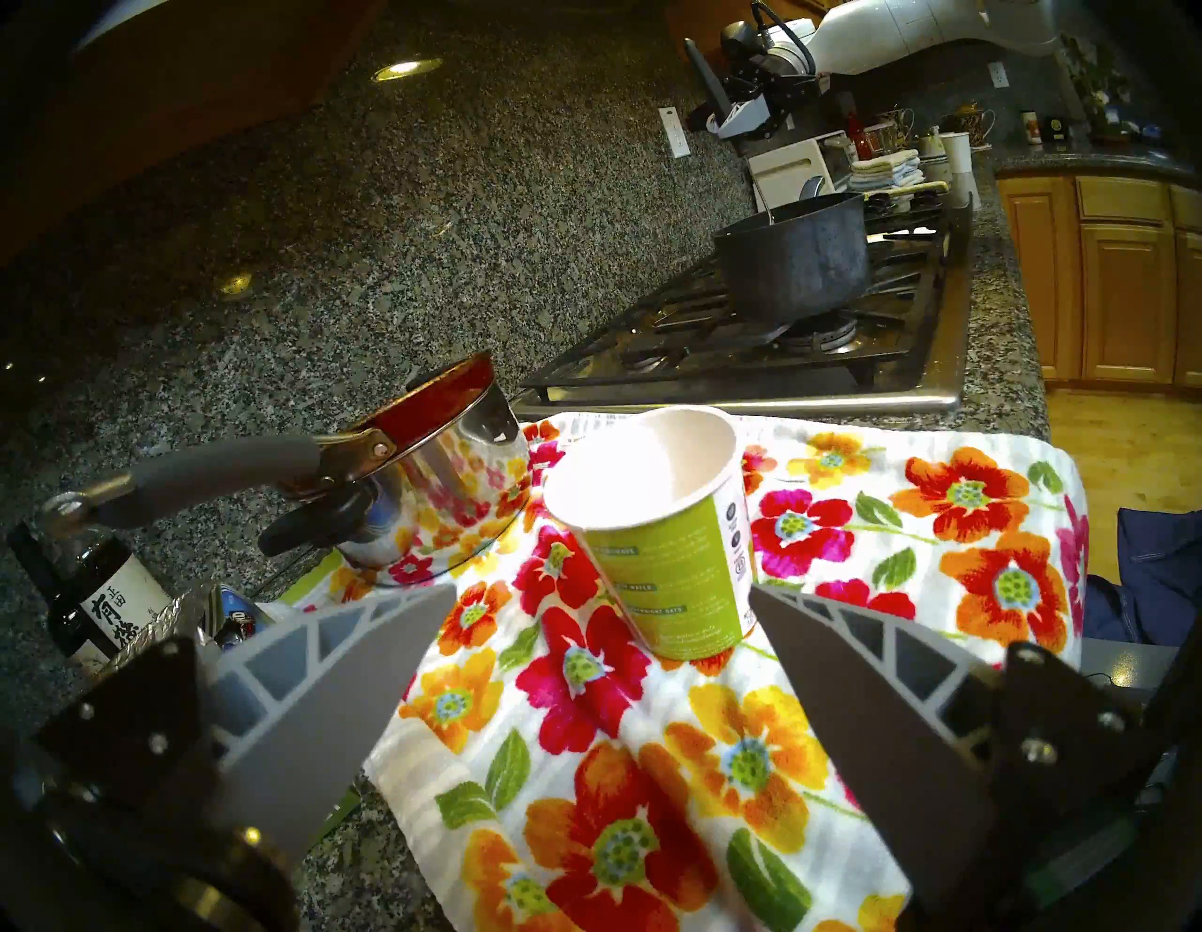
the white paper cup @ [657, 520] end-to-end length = 114 mm
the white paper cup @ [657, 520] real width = 67 mm
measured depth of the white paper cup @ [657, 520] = 157 mm
